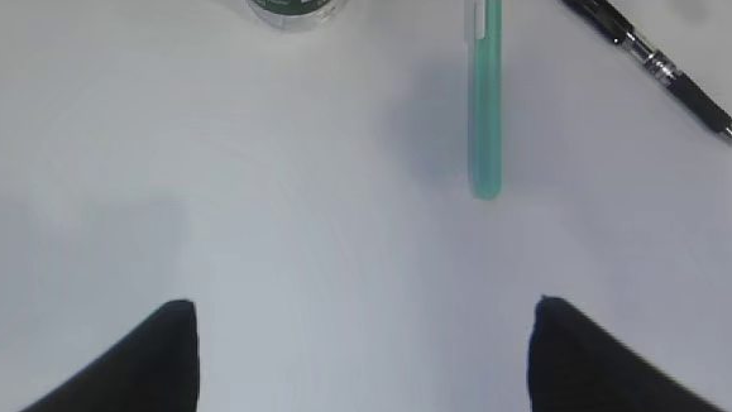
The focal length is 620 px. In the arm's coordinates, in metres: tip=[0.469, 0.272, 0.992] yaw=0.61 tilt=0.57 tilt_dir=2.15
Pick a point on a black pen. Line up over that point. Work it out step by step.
Black pen: pixel (649, 54)
Where the gripper would land: (349, 319)
Error right in the image ≈ 0.169 m
Error up in the image ≈ 0.151 m
Image right, in the arm's axes = (cos(yaw), sin(yaw)) = (cos(0.61), sin(0.61)) = (0.820, 0.573)
Image up, in the arm's axes = (-sin(yaw), cos(yaw)) = (-0.573, 0.820)
Move = error right × image right + error up × image up = 0.169 × (0.820, 0.573) + 0.151 × (-0.573, 0.820) = (0.052, 0.221) m
Target = tip + move = (0.469, 0.272) + (0.052, 0.221) = (0.521, 0.493) m
Length of the move = √(0.052² + 0.221²) = 0.227 m
Lined up already (within 0.02 m)? 0.227 ≥ 0.02, so no
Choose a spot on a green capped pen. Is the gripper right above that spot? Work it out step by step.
Green capped pen: pixel (487, 87)
Where the gripper would land: (349, 319)
Error right in the image ≈ 0.076 m
Error up in the image ≈ 0.129 m
Image right, in the arm's axes = (cos(yaw), sin(yaw)) = (cos(0.61), sin(0.61)) = (0.820, 0.573)
Image up, in the arm's axes = (-sin(yaw), cos(yaw)) = (-0.573, 0.820)
Move = error right × image right + error up × image up = 0.076 × (0.820, 0.573) + 0.129 × (-0.573, 0.820) = (-0.012, 0.149) m
Target = tip + move = (0.469, 0.272) + (-0.012, 0.149) = (0.457, 0.421) m
Length of the move = √((-0.012)² + 0.149²) = 0.149 m
Lined up (within 0.02 m)? 0.149 ≥ 0.02, so no
